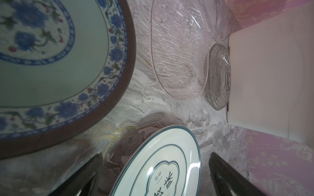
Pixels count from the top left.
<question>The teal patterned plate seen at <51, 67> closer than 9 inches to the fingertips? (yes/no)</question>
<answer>yes</answer>
